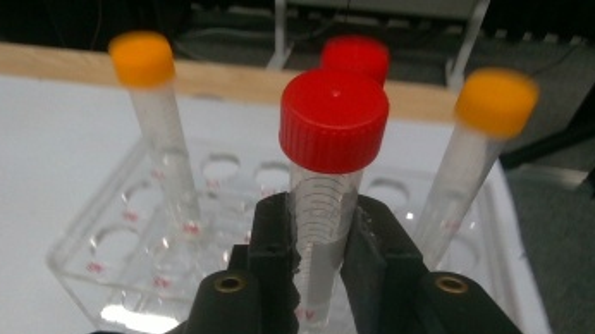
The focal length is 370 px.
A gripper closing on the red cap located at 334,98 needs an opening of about eighteen millimetres.
